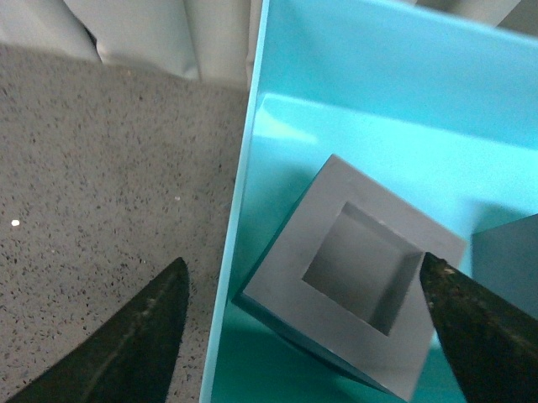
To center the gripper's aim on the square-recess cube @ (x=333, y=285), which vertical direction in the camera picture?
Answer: down
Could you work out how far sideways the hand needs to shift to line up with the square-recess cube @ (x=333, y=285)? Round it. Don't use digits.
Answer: right two centimetres
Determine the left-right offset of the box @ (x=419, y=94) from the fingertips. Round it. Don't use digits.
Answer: right eleven centimetres
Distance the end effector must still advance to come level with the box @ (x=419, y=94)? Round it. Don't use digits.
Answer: twenty-one centimetres
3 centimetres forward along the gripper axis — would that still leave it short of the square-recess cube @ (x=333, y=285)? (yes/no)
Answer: yes
